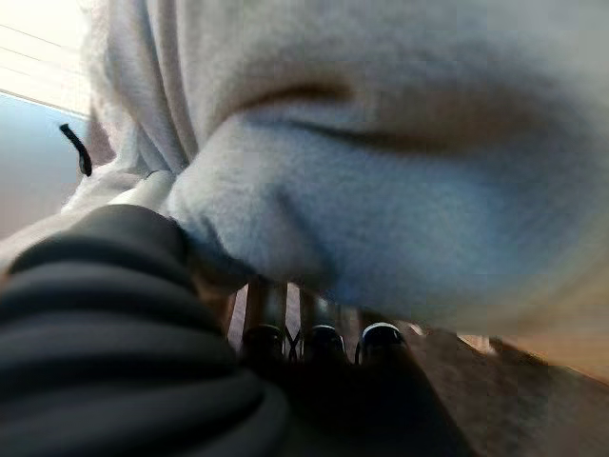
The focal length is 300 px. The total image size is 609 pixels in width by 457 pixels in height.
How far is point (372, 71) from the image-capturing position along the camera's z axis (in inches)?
2.38

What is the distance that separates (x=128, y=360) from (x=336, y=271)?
0.046 m

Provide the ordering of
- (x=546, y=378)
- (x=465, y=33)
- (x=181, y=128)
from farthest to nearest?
(x=546, y=378) > (x=181, y=128) > (x=465, y=33)

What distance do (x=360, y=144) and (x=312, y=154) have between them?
0.42 inches

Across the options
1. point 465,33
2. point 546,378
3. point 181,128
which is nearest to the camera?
point 465,33

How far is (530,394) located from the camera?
0.258m

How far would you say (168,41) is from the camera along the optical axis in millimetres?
93

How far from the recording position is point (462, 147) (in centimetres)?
6.2

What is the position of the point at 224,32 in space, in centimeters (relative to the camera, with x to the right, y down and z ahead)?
(-1.4, -4.5, 7.5)

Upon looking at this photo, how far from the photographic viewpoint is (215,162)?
3.11 inches

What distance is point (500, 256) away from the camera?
0.064 m

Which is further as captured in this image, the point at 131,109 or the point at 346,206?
the point at 131,109

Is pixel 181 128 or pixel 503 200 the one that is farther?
pixel 181 128

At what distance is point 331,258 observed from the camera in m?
0.072

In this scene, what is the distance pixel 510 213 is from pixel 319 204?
0.039 metres

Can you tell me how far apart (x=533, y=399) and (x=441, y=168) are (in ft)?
1.027

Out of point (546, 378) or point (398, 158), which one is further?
point (546, 378)

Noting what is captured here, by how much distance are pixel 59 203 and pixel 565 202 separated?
0.855 m

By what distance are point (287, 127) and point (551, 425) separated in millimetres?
361

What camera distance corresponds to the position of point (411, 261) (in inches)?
2.62

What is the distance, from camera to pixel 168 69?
9.6cm

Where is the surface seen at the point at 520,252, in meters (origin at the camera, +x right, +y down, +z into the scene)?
(0.050, 0.009, 0.063)

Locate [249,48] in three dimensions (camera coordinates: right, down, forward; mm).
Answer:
(-7, -38, 70)
